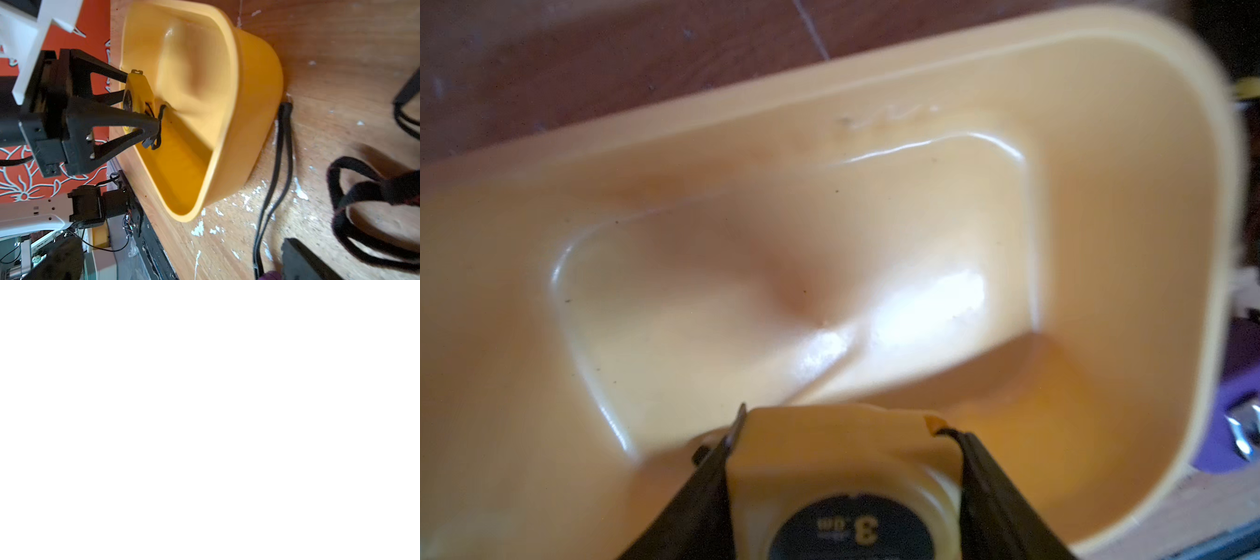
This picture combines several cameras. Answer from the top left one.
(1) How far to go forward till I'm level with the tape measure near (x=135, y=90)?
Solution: 13.3 centimetres in the pointing direction.
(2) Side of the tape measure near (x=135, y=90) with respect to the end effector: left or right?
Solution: From what I can see, left.
